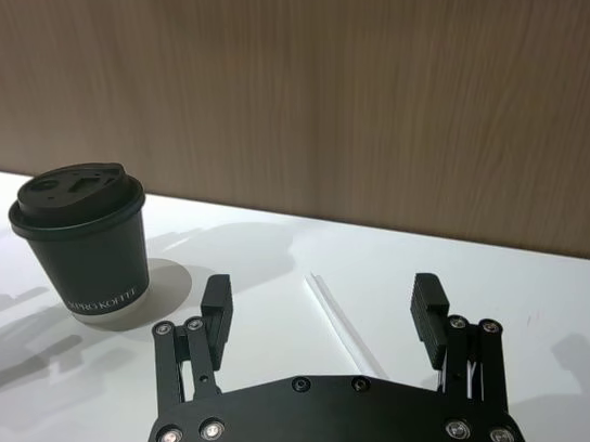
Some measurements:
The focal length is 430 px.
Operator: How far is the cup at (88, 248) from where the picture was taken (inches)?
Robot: 11.1 inches from the camera.
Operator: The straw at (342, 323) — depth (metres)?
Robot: About 0.326 metres.
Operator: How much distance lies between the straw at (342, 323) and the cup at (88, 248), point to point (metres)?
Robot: Approximately 0.189 metres.
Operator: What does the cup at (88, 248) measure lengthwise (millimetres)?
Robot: Estimated 117 millimetres.
